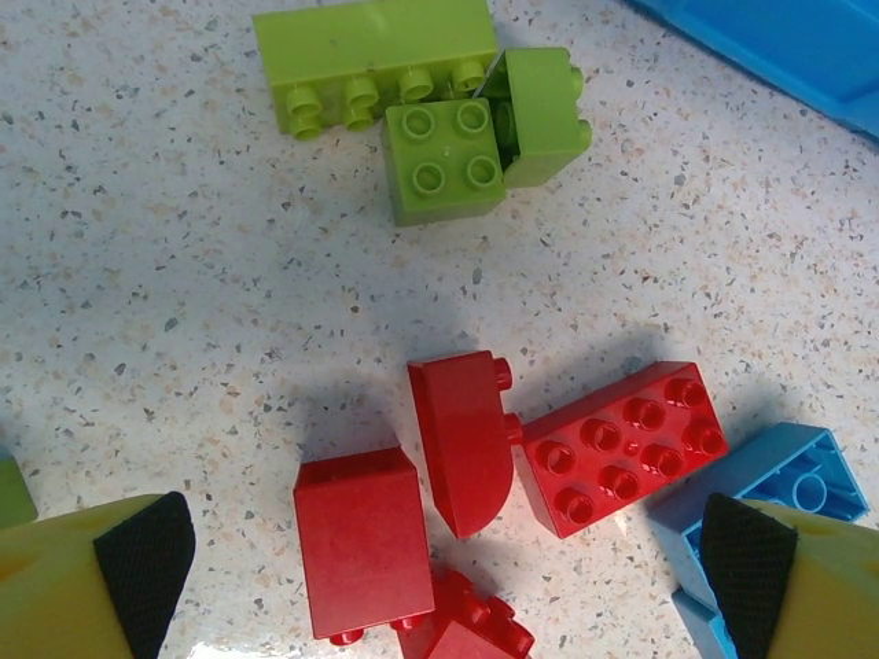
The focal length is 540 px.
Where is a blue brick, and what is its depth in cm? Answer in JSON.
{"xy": [769, 481], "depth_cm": 17.5}
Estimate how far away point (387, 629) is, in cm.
16.6
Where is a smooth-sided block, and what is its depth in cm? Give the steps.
Location: (360, 542)
Endpoints: (350, 455), (375, 625)
Apparent span = √((375 - 350)² + (625 - 455)²) = 172 px
Actual span ≈ 4.5 cm
Distance = focal length × actual span / apparent span = 540 × 4.5 / 172 = 14.1 cm
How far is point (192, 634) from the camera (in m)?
0.15
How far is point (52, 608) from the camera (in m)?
0.06
